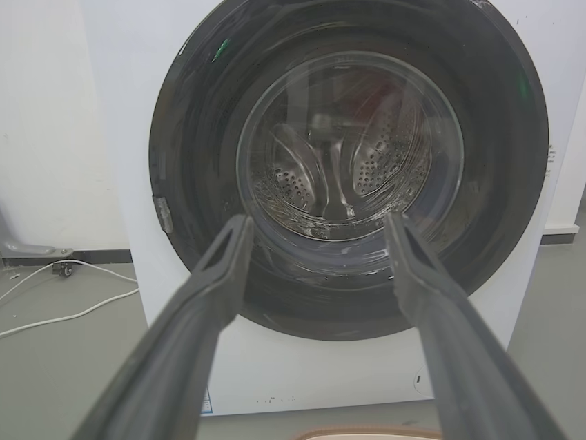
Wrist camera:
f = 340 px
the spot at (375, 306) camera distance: 497mm.
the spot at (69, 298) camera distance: 1041mm.
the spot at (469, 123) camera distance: 395mm.
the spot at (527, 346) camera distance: 769mm.
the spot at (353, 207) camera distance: 516mm.
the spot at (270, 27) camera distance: 344mm.
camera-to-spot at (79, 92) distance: 953mm.
